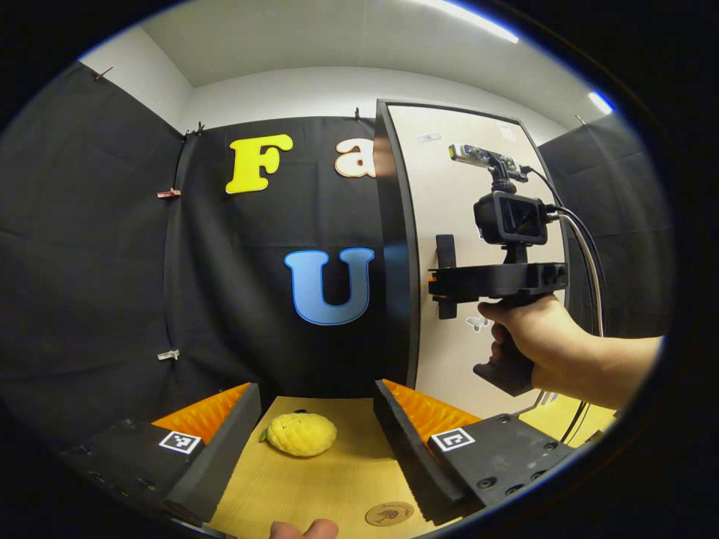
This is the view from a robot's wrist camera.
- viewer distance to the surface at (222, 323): 77.4 cm.
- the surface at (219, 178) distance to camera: 80.6 cm.
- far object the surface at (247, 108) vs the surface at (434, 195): The surface at (247, 108).
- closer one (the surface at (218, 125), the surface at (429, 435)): The surface at (429, 435).
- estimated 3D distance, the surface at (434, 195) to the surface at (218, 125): 114.4 cm.
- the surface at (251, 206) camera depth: 82.8 cm.
